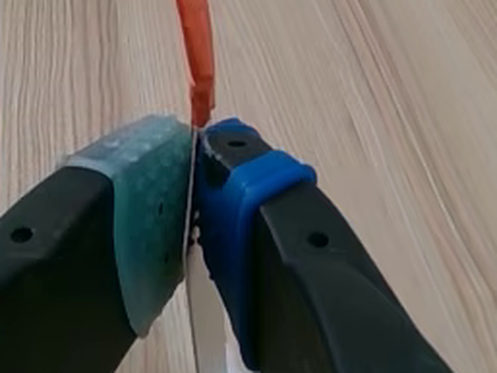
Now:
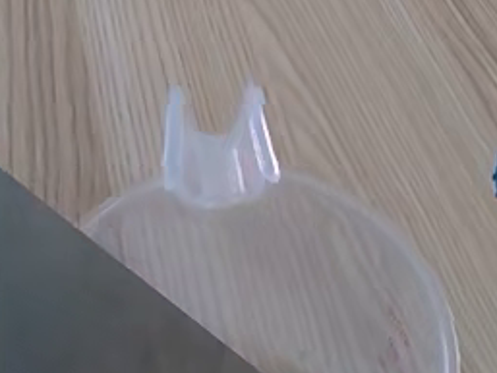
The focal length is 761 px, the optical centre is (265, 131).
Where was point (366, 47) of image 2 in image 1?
[372, 249]
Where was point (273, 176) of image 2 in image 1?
hidden
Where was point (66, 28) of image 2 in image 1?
hidden
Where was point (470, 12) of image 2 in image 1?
[459, 217]
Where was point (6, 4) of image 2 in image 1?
hidden
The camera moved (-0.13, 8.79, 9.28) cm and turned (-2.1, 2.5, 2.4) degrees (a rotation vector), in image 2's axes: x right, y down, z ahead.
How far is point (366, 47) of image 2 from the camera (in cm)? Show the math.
Same point in image 1: (372, 249)
Lens distortion: small
Corrected for the turn = (372, 249) rotated by (2.1, -2.5, -2.4) degrees = (342, 216)
Parallax in y = 216 - 47 = 169 px
Pixels from centre = 216 - 131 = 85 px
Depth = (focal length × move down - pixels from centre × move ahead) / parallax = (761 × 8.79 - 85 × 9.28) / 169 = (6689.19 - 788.8) / 169 = 5900.39 / 169 = 34.9 cm
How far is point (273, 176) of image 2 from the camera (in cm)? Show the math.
Same point in image 1: hidden, so can't triangulate
Depth by eye ≈ 29.3 cm
